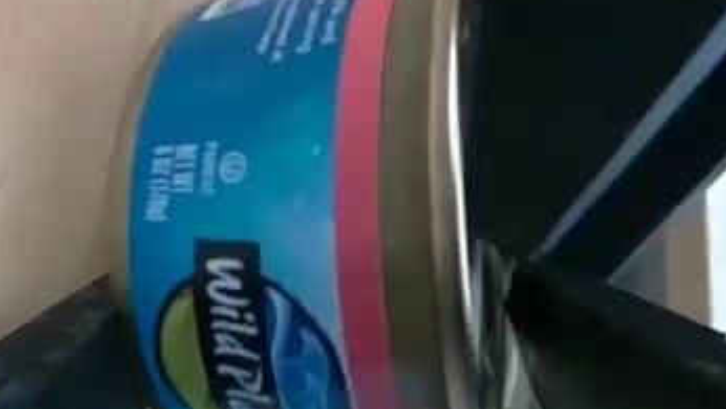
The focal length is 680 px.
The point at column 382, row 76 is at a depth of 8.0 centimeters.
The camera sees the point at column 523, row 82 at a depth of 8.3 centimeters.
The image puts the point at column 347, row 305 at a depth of 8.0 centimeters.
